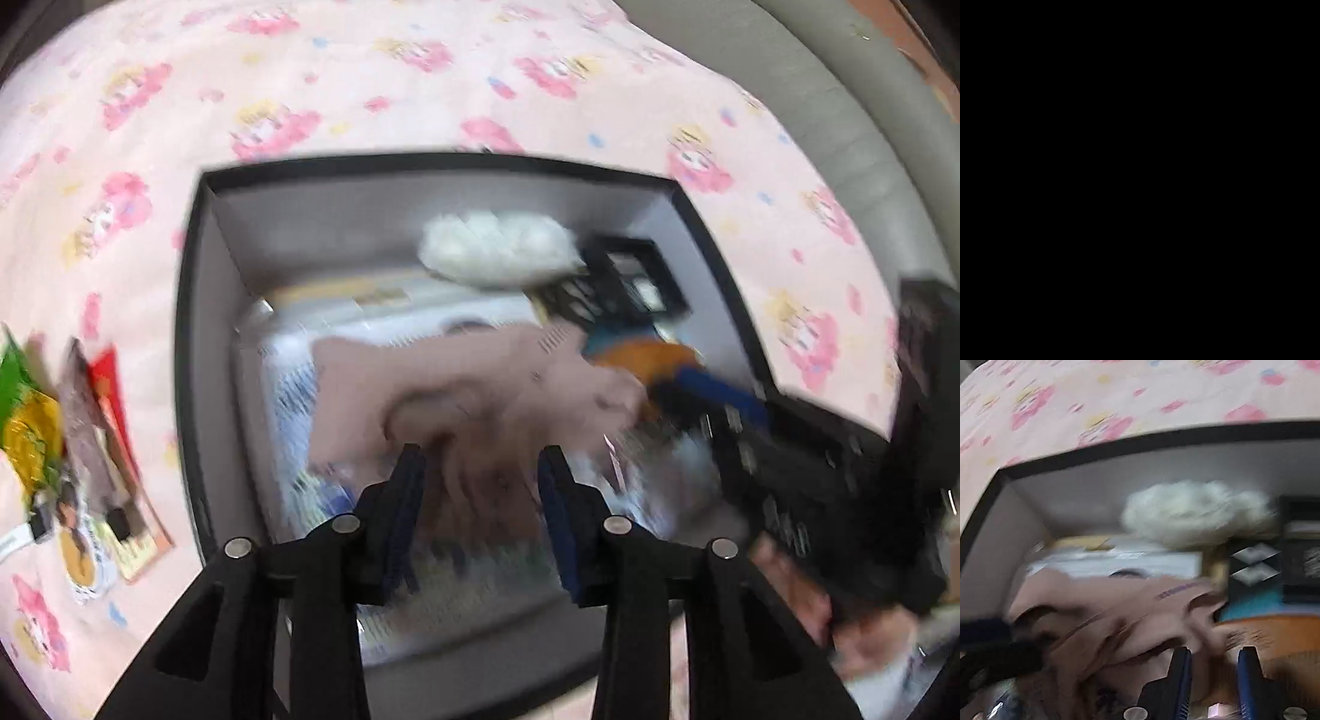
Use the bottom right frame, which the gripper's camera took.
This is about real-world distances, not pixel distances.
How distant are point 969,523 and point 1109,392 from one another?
0.986 ft

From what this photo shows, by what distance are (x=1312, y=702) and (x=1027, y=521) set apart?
0.262 m

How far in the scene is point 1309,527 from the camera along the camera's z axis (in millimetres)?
171

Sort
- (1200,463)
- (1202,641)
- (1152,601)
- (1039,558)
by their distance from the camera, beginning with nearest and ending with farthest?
1. (1202,641)
2. (1152,601)
3. (1200,463)
4. (1039,558)

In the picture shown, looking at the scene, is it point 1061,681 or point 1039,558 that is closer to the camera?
point 1061,681

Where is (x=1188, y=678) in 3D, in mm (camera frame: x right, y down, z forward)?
(15, 47, 98)

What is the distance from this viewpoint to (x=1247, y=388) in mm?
300

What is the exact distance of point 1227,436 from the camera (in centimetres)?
17.3

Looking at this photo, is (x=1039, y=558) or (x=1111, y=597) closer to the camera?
(x=1111, y=597)

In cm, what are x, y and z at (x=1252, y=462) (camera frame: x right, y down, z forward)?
(6.7, -4.9, 18.0)

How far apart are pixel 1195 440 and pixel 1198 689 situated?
0.468 feet

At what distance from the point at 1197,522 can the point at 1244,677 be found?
105 mm

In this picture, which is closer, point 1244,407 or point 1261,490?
point 1261,490

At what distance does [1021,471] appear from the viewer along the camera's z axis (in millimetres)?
241

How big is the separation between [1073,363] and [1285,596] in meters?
0.553

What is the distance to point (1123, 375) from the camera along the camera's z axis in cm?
43.5

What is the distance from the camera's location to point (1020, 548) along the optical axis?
268 mm

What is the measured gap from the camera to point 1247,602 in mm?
165

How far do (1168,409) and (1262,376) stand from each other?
0.115 m

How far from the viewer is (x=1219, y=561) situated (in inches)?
7.56

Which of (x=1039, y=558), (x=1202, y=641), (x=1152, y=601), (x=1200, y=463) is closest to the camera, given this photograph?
(x=1202, y=641)

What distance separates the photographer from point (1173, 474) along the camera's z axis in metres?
0.203

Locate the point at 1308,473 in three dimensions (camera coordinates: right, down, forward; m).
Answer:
(0.103, -0.045, 0.171)
